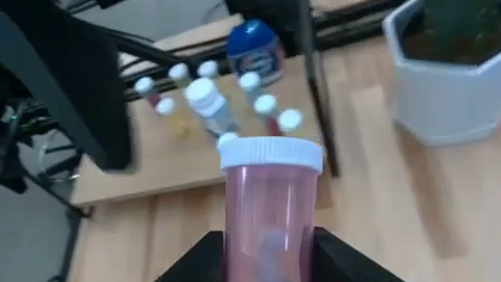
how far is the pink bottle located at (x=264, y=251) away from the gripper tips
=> Roughly 1.4 centimeters
